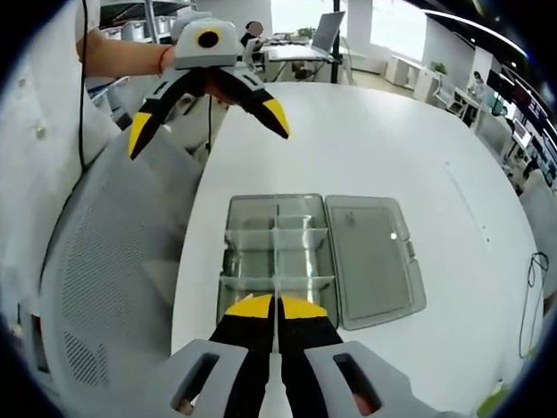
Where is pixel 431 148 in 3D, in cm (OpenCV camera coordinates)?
(42.2, -16.8, 37.4)

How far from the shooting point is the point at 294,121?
1.388 feet

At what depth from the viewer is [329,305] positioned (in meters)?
0.17

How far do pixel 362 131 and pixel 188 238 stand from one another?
0.43m

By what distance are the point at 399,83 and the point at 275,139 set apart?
471.9 cm

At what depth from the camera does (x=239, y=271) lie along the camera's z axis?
22.2cm

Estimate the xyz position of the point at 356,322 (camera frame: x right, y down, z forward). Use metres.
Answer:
(0.078, 0.113, 0.152)

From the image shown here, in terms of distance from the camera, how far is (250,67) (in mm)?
1883

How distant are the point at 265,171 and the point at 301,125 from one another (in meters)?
0.17

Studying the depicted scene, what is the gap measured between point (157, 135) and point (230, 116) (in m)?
0.26

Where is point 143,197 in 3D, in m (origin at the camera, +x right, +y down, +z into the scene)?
(-0.197, -0.017, 0.225)

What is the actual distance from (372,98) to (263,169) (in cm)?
54.6

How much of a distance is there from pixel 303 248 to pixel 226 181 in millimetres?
174

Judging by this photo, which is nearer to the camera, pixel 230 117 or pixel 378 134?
pixel 378 134

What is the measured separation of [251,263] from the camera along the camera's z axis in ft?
0.74

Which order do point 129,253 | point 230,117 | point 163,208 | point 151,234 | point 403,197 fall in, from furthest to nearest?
1. point 230,117
2. point 403,197
3. point 163,208
4. point 151,234
5. point 129,253

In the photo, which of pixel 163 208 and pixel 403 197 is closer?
pixel 163 208

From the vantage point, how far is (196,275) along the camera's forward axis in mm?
219

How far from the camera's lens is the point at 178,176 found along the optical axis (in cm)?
28.7

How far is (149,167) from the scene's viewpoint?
0.779 ft

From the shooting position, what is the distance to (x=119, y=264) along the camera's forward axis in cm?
16.6

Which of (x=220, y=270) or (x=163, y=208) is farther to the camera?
(x=163, y=208)

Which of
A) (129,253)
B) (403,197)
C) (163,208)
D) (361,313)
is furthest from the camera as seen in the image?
(403,197)
